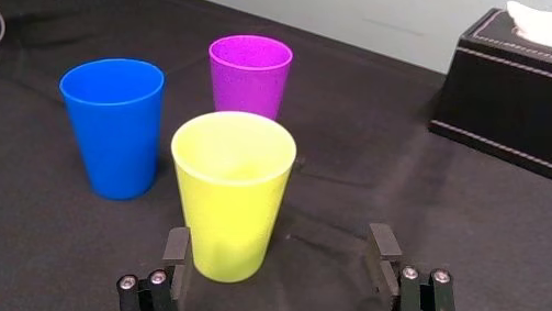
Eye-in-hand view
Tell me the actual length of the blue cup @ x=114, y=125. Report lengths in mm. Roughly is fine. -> 95 mm
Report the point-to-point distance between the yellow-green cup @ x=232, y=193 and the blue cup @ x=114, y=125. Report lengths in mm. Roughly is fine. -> 98 mm
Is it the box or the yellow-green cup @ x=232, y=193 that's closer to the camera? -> The yellow-green cup
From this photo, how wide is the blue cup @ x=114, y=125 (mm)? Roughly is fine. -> 56 mm
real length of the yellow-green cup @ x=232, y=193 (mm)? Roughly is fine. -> 94 mm
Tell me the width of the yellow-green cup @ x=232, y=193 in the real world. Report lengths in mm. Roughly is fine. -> 54 mm
